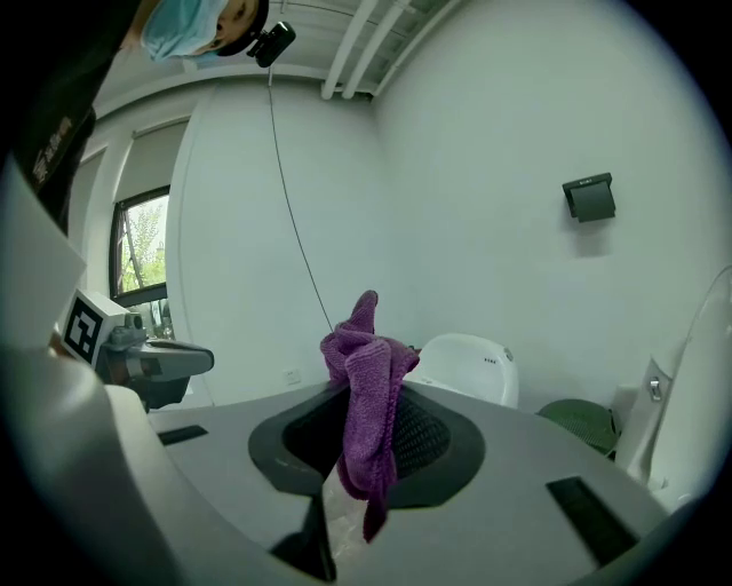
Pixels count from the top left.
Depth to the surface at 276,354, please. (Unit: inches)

Roughly 34.7 in.

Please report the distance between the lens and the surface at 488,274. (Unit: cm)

I'd estimate 74.0 cm.

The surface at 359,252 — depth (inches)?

Roughly 44.0 in.

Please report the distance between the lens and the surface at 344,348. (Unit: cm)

I'd estimate 10.7 cm.

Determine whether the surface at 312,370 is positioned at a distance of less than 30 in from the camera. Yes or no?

no

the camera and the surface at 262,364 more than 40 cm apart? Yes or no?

yes

